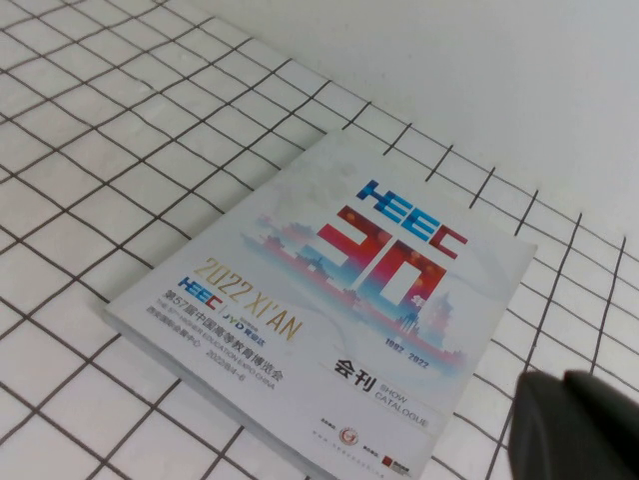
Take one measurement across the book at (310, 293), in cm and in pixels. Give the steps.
Actual size ~ 21.7 cm
Edge pixels: (205, 230), (464, 386)
Size in the image = sqrt((464 - 205)**2 + (386 - 230)**2) = 302 px
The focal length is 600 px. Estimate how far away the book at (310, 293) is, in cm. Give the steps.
Depth = focal length * actual size / size in the image = 600 * 21.7 / 302 = 43.1 cm
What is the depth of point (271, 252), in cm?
45.2
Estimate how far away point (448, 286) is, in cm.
48.4
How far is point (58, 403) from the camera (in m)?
0.349
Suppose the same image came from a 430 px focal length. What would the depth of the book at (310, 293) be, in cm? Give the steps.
Depth = focal length * actual size / size in the image = 430 * 21.7 / 302 = 30.9 cm
